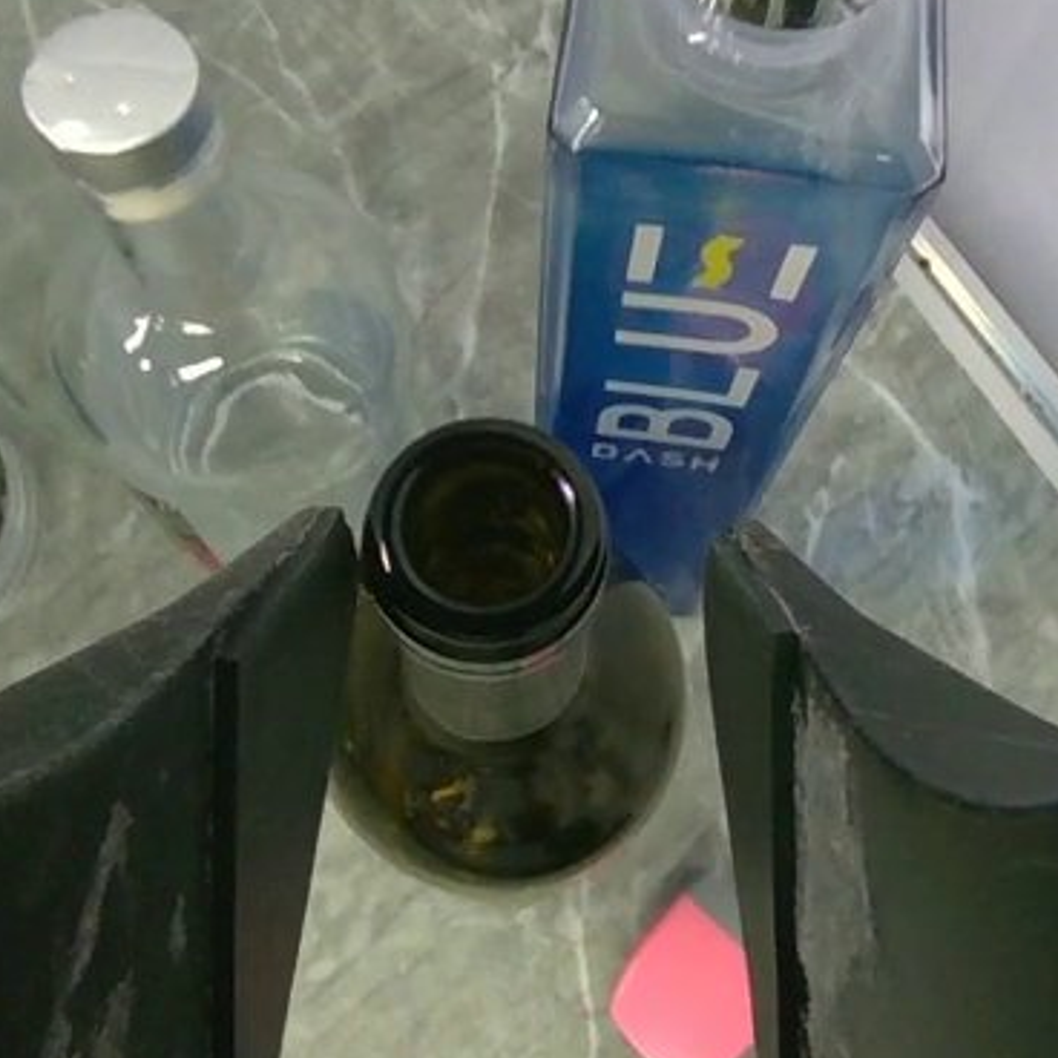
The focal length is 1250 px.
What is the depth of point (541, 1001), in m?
0.385
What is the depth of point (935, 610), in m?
0.440
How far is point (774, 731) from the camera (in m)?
0.096
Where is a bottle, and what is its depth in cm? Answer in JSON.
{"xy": [746, 119], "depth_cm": 18.3}
